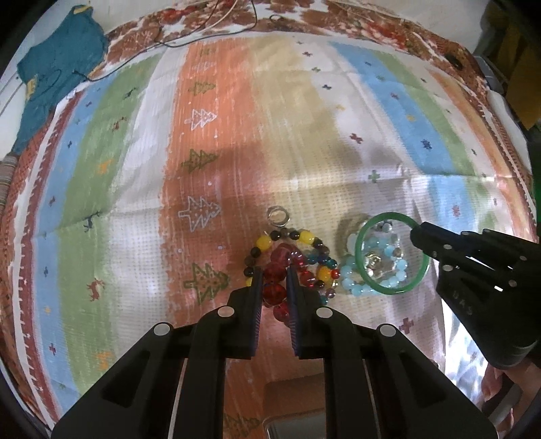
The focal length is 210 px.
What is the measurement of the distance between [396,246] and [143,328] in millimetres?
265

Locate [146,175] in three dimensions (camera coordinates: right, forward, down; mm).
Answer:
(-145, 201, -54)

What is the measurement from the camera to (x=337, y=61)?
0.30 m

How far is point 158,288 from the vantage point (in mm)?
165

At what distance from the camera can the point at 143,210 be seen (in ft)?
0.61

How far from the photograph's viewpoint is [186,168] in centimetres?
20.7

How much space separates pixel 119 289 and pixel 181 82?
30.8 cm

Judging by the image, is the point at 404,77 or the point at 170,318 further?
the point at 404,77

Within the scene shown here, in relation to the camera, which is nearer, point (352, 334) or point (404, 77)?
point (352, 334)

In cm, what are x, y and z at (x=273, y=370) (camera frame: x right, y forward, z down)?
(0.0, 15.3, 13.4)

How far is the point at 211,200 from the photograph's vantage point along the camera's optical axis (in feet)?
0.65

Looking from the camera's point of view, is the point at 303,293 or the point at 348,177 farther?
the point at 348,177

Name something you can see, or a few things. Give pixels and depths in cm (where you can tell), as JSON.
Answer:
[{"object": "striped tablecloth", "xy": [219, 135], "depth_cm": 22.5}, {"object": "thin black cable", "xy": [159, 43]}, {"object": "teal cloth", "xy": [59, 73]}, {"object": "red bead bracelet", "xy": [275, 274]}, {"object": "small silver ring", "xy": [279, 216]}]

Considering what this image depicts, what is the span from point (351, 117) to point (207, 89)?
8.28 inches

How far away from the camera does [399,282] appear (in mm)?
181

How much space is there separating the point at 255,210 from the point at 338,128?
15.1cm

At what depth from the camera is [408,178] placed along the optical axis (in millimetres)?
215

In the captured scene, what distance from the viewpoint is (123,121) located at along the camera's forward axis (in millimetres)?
227
